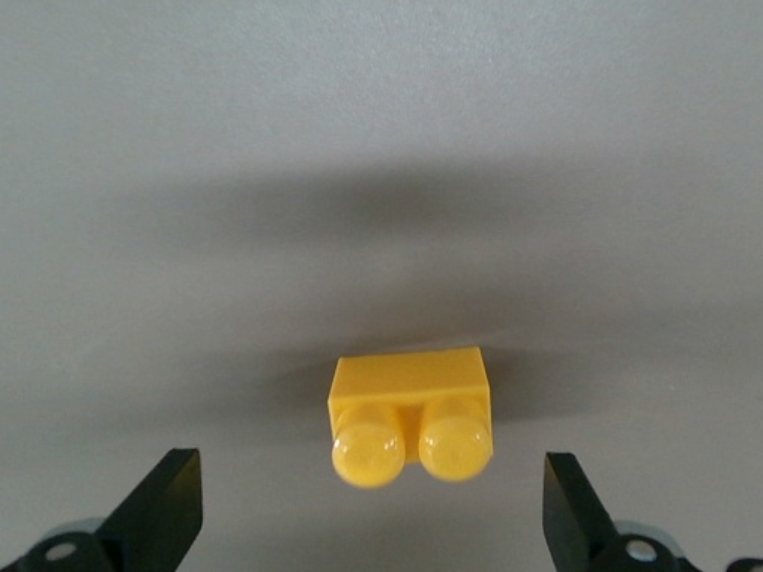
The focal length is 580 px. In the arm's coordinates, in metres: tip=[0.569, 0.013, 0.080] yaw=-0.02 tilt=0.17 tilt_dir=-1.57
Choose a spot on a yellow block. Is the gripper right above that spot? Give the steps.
Yellow block: at (401, 407)
Where the gripper would land: (386, 333)
Offset right in the picture ≈ 0.006 m
Offset up in the picture ≈ -0.015 m
Picture right, in the arm's axes = (cos(yaw), sin(yaw)) = (cos(-0.02), sin(-0.02)) = (1.000, -0.020)
Picture up, in the arm's axes = (-sin(yaw), cos(yaw)) = (0.020, 1.000)
Move = offset right · picture right + offset up · picture up = 0.006 · (1.000, -0.020) + (-0.015) · (0.020, 1.000) = (0.006, -0.015) m
New position = tip + move = (0.569, 0.013) + (0.006, -0.015) = (0.575, -0.002) m
Length of the move = √(0.006² + (-0.015)²) = 0.016 m
Lined up (within 0.02 m)? 0.016 < 0.02, so yes
